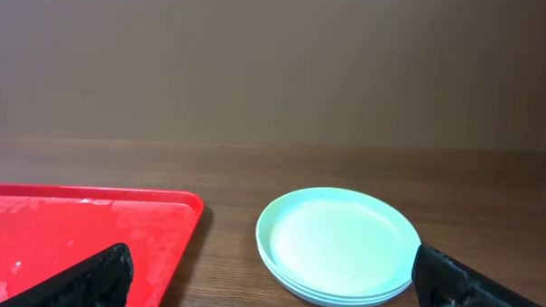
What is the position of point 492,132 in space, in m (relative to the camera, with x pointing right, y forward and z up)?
(0.446, 0.589, 0.043)

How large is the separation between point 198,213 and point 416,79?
46.4cm

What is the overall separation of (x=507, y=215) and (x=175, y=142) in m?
0.602

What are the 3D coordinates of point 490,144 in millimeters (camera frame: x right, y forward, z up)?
(451, 601, 18)

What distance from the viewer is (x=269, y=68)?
56.7 centimetres

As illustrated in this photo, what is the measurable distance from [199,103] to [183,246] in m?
0.347

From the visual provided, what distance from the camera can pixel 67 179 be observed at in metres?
0.503

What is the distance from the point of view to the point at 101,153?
592 millimetres

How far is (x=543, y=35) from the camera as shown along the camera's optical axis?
50.5cm

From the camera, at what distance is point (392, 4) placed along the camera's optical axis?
0.502 metres

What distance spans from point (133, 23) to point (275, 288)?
0.530 metres

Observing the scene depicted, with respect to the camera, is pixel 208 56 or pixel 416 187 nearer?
pixel 416 187

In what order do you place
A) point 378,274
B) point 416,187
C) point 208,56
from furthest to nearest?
point 208,56 → point 416,187 → point 378,274

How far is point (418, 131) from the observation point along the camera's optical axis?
1.970 ft

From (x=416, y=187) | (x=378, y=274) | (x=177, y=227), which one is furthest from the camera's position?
(x=416, y=187)

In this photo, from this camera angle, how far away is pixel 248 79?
58.0cm

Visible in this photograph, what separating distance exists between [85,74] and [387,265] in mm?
652

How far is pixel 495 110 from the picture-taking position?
0.569m

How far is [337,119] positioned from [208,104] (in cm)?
26.9

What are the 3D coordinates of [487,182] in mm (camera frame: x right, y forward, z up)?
(359, 486, -49)

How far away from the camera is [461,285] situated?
0.072m

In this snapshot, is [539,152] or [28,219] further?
[539,152]

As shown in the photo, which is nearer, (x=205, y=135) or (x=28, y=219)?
(x=28, y=219)
